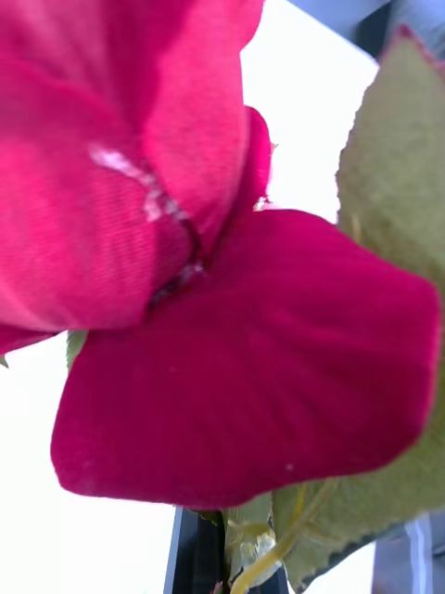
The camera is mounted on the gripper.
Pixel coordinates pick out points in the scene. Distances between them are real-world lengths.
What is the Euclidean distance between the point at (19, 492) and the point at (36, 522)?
2.4 centimetres.

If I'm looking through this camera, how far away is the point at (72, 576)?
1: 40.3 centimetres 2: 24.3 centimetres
2

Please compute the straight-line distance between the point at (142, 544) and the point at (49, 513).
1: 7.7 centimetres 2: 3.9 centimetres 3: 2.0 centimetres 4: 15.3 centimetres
1

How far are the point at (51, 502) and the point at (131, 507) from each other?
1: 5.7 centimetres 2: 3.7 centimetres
1

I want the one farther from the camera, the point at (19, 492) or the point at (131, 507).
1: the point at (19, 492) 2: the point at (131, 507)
2

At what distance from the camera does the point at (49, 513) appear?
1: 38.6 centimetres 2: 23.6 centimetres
2

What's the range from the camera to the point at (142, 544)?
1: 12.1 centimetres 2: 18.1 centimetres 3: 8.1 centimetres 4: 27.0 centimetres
4

